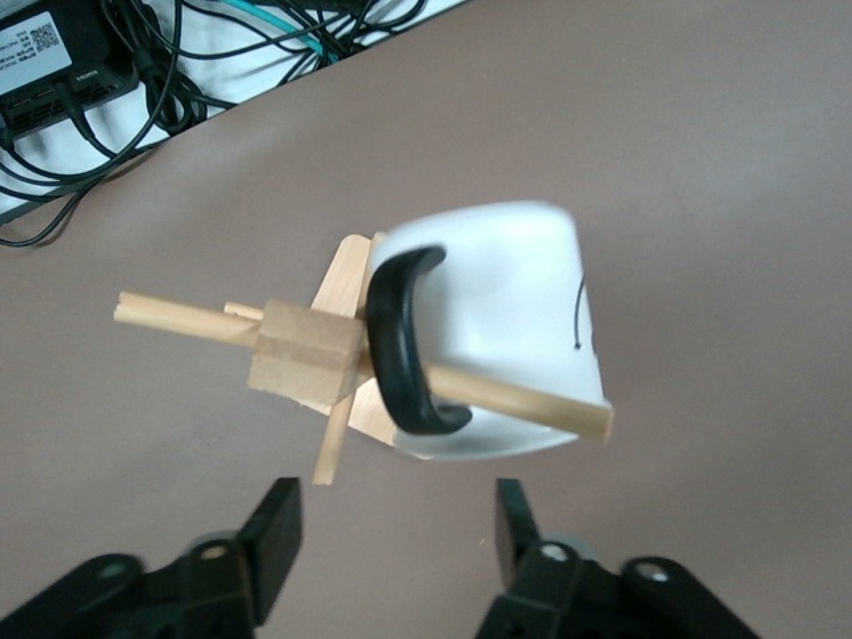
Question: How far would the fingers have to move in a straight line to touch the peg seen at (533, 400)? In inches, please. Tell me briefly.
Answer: Something like 2.3 inches.

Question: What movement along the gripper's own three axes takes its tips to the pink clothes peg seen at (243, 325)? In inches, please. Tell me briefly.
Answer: This photo doesn't show any pink clothes peg.

